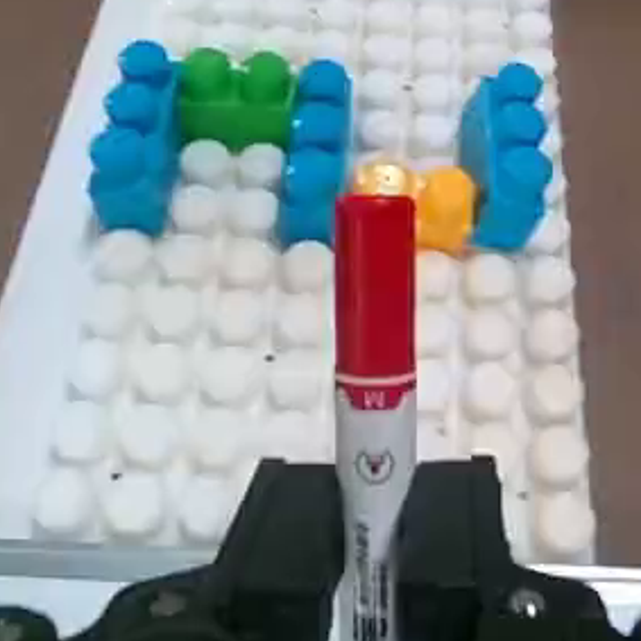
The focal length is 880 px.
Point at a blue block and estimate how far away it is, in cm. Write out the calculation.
Location: (503, 130)
Edge pixels: (494, 77), (516, 250)
Size in the image = sqrt((516 - 494)^2 + (250 - 77)^2) = 174 px
Actual size: about 9.5 cm
Distance from the camera = focal length * actual size / size in the image = 880 * 9.5 / 174 = 48.0 cm
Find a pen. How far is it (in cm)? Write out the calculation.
Location: (372, 229)
Edge pixels: (340, 479), (411, 479)
Size in the image = 411 - 340 = 71 px
Actual size: about 1.1 cm
Distance from the camera = focal length * actual size / size in the image = 880 * 1.1 / 71 = 13.6 cm
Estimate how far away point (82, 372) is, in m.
0.408
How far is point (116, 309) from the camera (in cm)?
42.7
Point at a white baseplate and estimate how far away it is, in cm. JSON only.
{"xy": [186, 368], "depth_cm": 41.7}
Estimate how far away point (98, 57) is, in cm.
54.8
